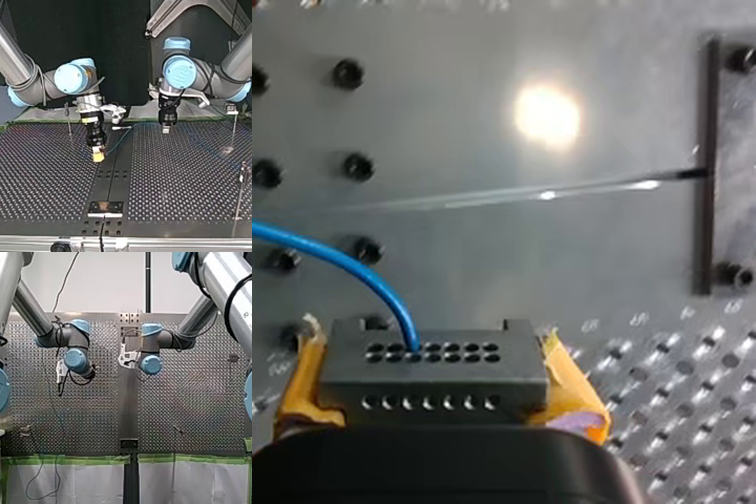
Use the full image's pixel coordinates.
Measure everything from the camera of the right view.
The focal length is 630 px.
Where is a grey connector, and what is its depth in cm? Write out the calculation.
Position in the image: (434, 364)
Opposite edges: (321, 369), (545, 369)
Span in pixels = 545 - 321 = 224 px
Actual span ≈ 4.1 cm
Distance from the camera = focal length · actual span / span in pixels = 630 · 4.1 / 224 = 11.5 cm
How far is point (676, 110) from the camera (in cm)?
22.9
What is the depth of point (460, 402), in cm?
11.3
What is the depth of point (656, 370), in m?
0.26
